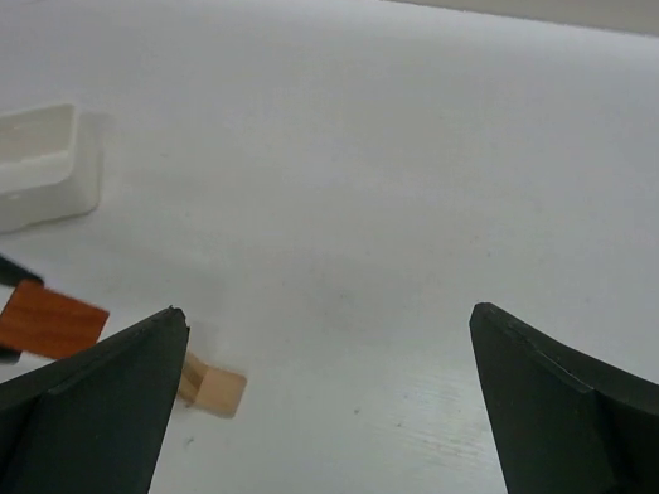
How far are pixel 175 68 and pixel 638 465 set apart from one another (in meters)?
0.592

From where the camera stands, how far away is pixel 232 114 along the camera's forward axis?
0.524 m

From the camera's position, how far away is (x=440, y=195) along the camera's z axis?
45.1 cm

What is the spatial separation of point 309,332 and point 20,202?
0.279m

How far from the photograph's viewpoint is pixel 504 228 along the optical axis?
0.428m

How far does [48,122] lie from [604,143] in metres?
0.529

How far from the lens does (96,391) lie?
0.097 meters

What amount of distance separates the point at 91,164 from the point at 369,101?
0.918 ft

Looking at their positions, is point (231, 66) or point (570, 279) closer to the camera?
point (570, 279)

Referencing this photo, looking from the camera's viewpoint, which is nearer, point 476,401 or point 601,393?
point 601,393

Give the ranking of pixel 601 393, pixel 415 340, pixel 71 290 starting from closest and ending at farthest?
pixel 601 393 < pixel 415 340 < pixel 71 290

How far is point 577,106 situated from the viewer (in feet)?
1.581

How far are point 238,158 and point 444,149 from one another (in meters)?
0.200

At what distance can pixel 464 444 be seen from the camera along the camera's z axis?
0.350 meters

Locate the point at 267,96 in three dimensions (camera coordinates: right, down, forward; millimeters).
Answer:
(-65, -160, 531)

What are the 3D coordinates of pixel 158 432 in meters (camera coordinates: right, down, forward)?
(-0.044, 0.047, 0.127)

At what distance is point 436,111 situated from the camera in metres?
0.497

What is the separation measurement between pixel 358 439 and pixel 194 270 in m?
0.200

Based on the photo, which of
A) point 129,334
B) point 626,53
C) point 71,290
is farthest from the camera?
point 626,53

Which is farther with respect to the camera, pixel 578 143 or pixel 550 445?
pixel 578 143

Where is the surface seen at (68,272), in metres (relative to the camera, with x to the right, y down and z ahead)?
(-0.235, 0.023, 0.453)

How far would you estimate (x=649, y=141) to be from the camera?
45.4cm

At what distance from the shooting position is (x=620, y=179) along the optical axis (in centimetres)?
43.9
